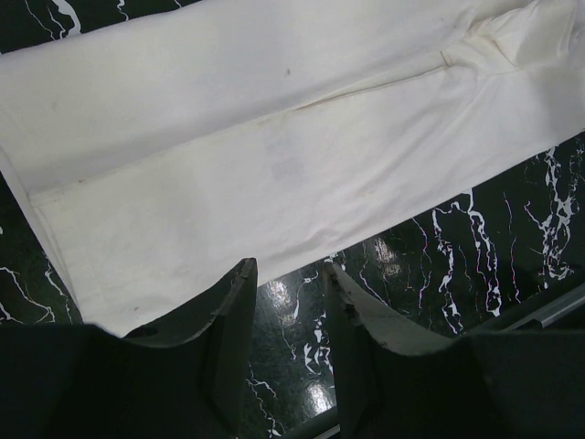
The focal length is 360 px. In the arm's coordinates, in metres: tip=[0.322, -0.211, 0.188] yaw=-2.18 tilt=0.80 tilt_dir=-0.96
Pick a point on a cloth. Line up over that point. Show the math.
Cloth: pixel (161, 162)
Going straight down, the gripper lands at: (225, 221)
Error right in the picture ≈ -0.051 m
Error up in the picture ≈ 0.050 m
Picture right, in the arm's axes = (cos(yaw), sin(yaw)) = (cos(-2.18), sin(-2.18)) = (-0.572, -0.820)
Picture up, in the arm's axes = (-sin(yaw), cos(yaw)) = (0.820, -0.572)
Move = error right × picture right + error up × picture up = -0.051 × (-0.572, -0.820) + 0.050 × (0.820, -0.572) = (0.070, 0.013) m
Target = tip + move = (0.322, -0.211) + (0.070, 0.013) = (0.392, -0.198) m
Length of the move = √(0.070² + 0.013²) = 0.071 m
Already lined up (within 0.02 m)? 0.071 ≥ 0.02, so no
